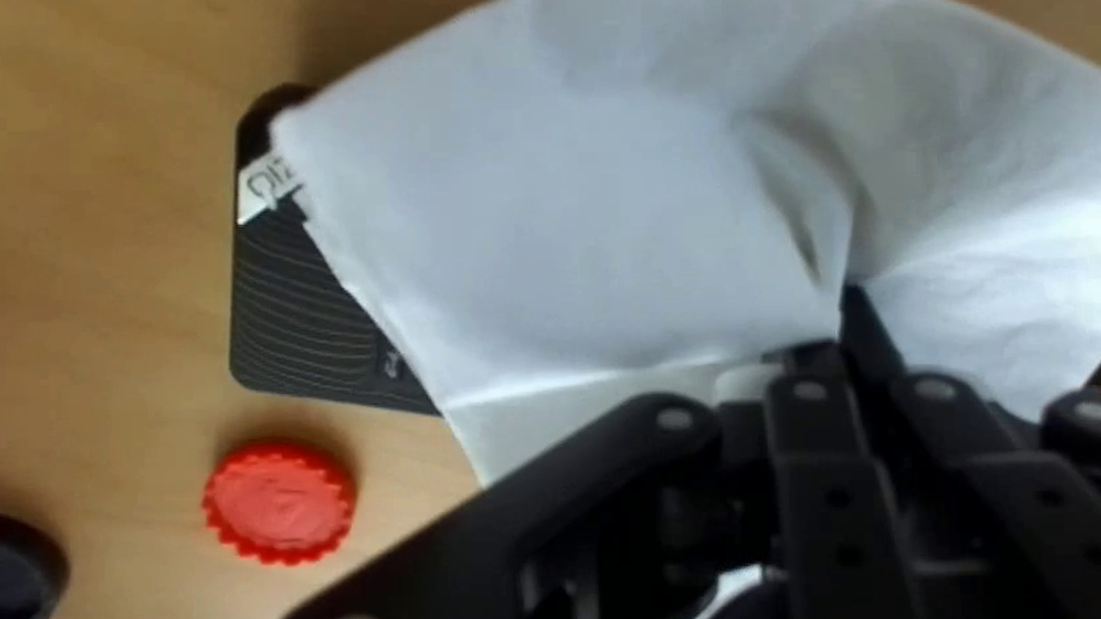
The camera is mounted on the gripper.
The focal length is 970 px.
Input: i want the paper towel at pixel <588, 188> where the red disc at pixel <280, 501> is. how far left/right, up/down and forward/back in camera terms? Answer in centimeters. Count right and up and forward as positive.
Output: -7.1, -6.6, 5.6
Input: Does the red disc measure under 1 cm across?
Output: no
